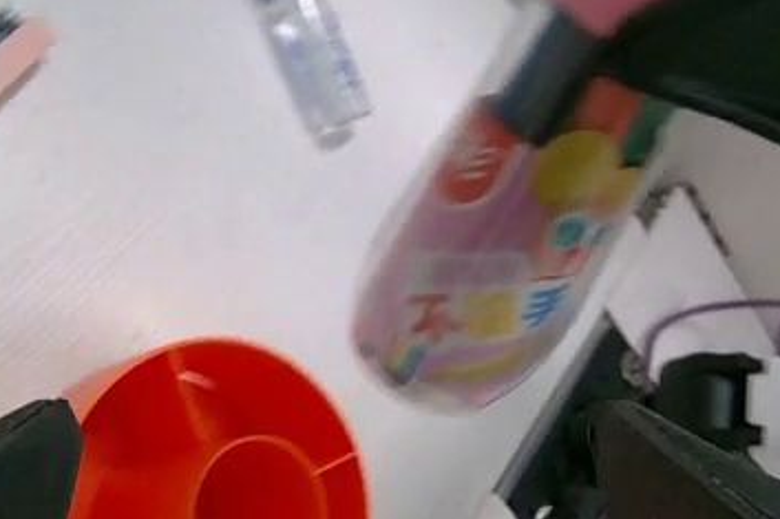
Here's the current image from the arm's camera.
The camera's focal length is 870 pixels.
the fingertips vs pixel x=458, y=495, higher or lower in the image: higher
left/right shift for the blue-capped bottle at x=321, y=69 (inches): left: 1
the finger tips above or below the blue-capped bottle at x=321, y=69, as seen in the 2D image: below
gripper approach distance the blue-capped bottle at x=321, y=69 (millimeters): 397
